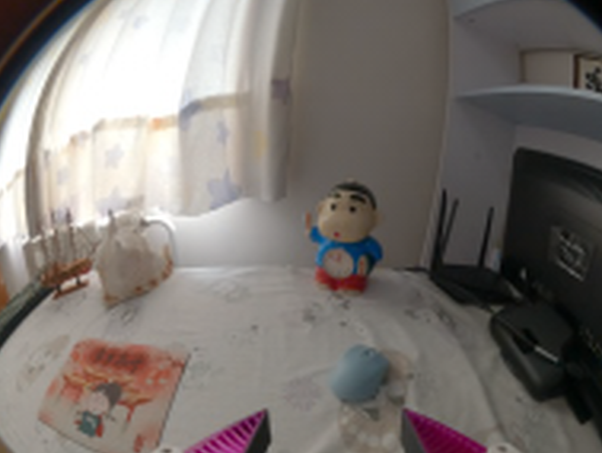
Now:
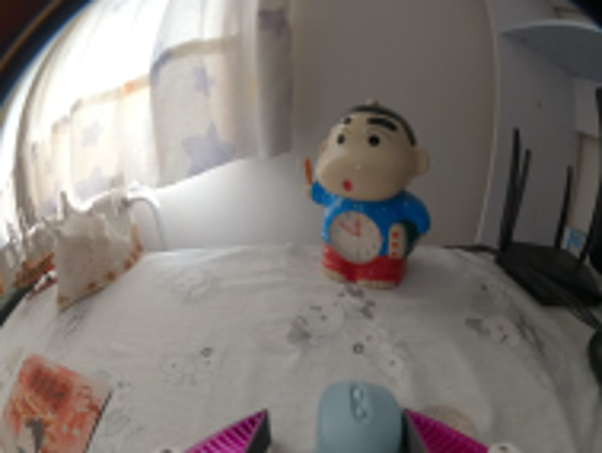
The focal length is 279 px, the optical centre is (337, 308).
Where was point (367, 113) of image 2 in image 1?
[350, 191]
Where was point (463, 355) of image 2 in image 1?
[402, 327]
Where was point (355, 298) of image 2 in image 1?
[338, 299]
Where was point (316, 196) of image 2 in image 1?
[313, 237]
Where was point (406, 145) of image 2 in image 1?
[370, 210]
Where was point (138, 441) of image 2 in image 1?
[221, 375]
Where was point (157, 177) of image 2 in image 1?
[179, 207]
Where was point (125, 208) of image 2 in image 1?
[142, 228]
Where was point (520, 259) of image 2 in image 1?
[445, 275]
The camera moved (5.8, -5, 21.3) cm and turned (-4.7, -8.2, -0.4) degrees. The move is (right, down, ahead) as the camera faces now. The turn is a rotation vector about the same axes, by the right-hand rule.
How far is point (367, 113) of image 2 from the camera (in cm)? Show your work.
Match in image 1: (350, 191)
Lens distortion: too large to triangulate
Depth by eye ≈ 23.3 cm
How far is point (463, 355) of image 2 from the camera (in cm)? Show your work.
Match in image 1: (402, 327)
Lens distortion: too large to triangulate
Depth by eye ≈ 25.2 cm
